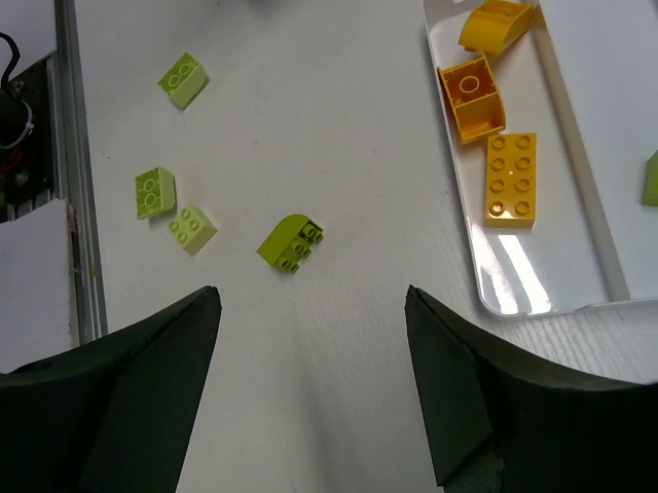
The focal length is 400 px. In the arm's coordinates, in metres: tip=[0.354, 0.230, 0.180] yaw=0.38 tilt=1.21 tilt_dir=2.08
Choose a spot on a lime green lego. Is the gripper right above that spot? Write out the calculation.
Lime green lego: at (289, 243)
Where the gripper would land: (391, 338)
Gap right in the image ≈ -0.071 m
Gap up in the image ≈ 0.070 m
Image right, in the arm's axes = (cos(yaw), sin(yaw)) = (cos(0.38), sin(0.38)) = (0.929, 0.371)
Image up, in the arm's axes = (-sin(yaw), cos(yaw)) = (-0.371, 0.929)
Move = gap right * image right + gap up * image up = -0.071 * (0.929, 0.371) + 0.070 * (-0.371, 0.929) = (-0.092, 0.039) m
Target = tip + move = (0.354, 0.230) + (-0.092, 0.039) = (0.262, 0.269) m
Distance to move = sqrt((-0.092)^2 + 0.039^2) = 0.100 m
Lined up (within 0.02 m)? 0.100 >= 0.02, so no
